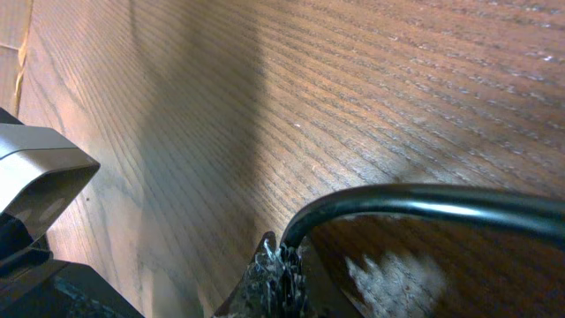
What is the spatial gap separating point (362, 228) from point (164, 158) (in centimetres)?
12.5

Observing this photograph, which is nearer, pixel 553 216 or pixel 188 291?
pixel 553 216

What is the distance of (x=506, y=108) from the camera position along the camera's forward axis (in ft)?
0.21

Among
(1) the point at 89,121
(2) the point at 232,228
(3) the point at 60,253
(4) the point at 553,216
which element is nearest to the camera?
(4) the point at 553,216

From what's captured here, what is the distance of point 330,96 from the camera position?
0.313 feet

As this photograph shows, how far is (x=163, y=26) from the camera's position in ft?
0.58

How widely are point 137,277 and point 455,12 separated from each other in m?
0.21

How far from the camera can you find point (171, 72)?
6.58 inches

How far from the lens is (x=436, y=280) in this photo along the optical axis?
72 millimetres

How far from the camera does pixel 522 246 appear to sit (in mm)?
62

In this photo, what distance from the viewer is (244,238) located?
119mm

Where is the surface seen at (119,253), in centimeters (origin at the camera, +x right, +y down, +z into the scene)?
(-11.5, 6.9, 20.4)

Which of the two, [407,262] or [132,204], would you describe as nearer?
[407,262]

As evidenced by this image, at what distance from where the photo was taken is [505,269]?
6.3 cm

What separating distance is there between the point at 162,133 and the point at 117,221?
8.8 centimetres

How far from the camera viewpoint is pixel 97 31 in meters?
0.27

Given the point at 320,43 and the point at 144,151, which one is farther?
the point at 144,151

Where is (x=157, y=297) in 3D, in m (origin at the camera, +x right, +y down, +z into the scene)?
(-0.071, 0.081, 0.165)

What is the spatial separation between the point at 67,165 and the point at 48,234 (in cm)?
34.6

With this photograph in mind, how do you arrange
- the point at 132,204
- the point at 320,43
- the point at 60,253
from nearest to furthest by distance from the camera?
the point at 320,43
the point at 132,204
the point at 60,253

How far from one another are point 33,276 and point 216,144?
0.308ft

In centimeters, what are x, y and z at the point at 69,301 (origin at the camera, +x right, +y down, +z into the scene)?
(-8.8, 6.0, 11.8)

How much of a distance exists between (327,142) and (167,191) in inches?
4.24
